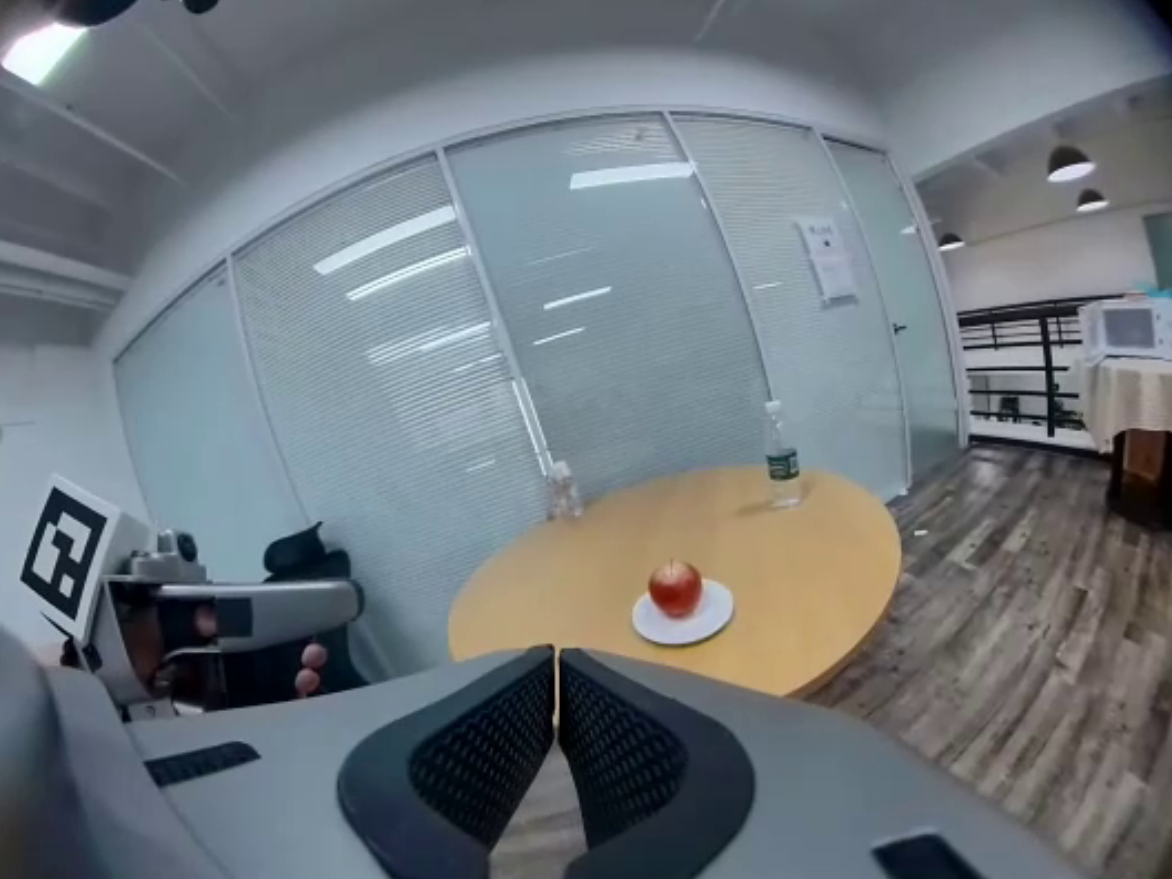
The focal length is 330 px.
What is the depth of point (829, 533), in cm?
49.8
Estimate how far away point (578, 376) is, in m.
1.274
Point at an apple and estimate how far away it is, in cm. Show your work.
Location: (678, 589)
Opposite edges: (675, 560), (675, 618)
Span in the image = 618 - 560 = 58 px
Physical span ≈ 8.2 cm
Depth = focal length × physical span / span in the image = 330 × 8.2 / 58 = 46.7 cm
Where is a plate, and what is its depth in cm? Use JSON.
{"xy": [709, 624], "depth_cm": 41.6}
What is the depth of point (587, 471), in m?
1.334
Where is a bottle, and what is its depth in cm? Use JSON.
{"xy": [782, 460], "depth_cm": 62.0}
